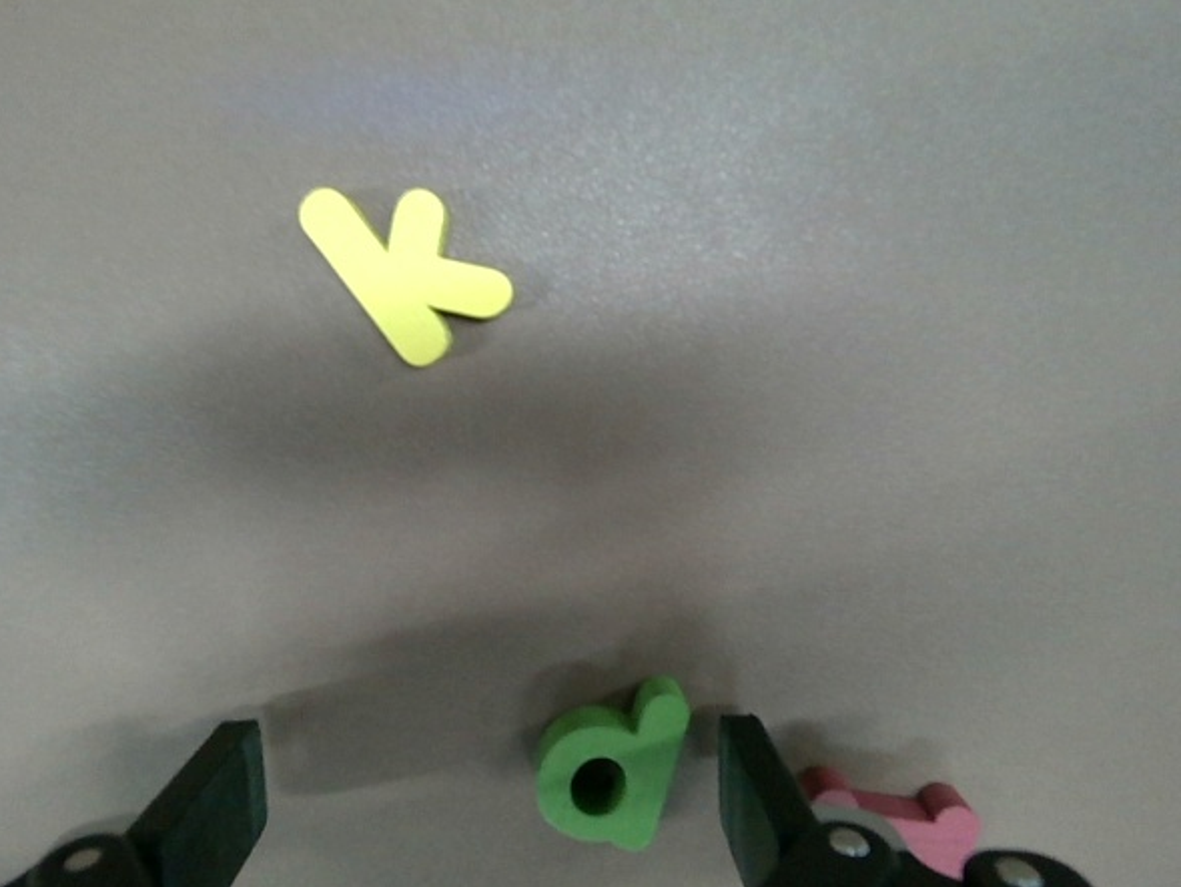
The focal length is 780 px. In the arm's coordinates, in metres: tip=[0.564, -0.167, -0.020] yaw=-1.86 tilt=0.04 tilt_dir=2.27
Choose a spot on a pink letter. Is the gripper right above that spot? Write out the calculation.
Pink letter: at (891, 817)
Where the gripper would land: (492, 731)
Error right in the picture: about 0.075 m
Error up in the picture: about -0.007 m
Picture right, in the arm's axes = (cos(yaw), sin(yaw)) = (cos(-1.86), sin(-1.86)) = (-0.285, -0.958)
Picture up, in the arm's axes = (-sin(yaw), cos(yaw)) = (0.958, -0.285)
Move = error right * picture right + error up * picture up = 0.075 * (-0.285, -0.958) + (-0.007) * (0.958, -0.285) = (-0.028, -0.070) m
Target = tip + move = (0.564, -0.167) + (-0.028, -0.070) = (0.536, -0.237) m
Distance to move = sqrt((-0.028)^2 + (-0.070)^2) = 0.075 m
Lined up (within 0.02 m)? 0.075 >= 0.02, so no
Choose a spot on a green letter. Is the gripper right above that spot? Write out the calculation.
Green letter: at (614, 769)
Where the gripper would land: (492, 731)
Error right in the picture: about 0.024 m
Error up in the picture: about 0.000 m
Picture right, in the arm's axes = (cos(yaw), sin(yaw)) = (cos(-1.86), sin(-1.86)) = (-0.285, -0.958)
Picture up, in the arm's axes = (-sin(yaw), cos(yaw)) = (0.958, -0.285)
Move = error right * picture right + error up * picture up = 0.024 * (-0.285, -0.958) + 0.000 * (0.958, -0.285) = (-0.007, -0.023) m
Target = tip + move = (0.564, -0.167) + (-0.007, -0.023) = (0.557, -0.190) m
Distance to move = sqrt((-0.007)^2 + (-0.023)^2) = 0.024 m
Lined up (within 0.02 m)? 0.024 >= 0.02, so no
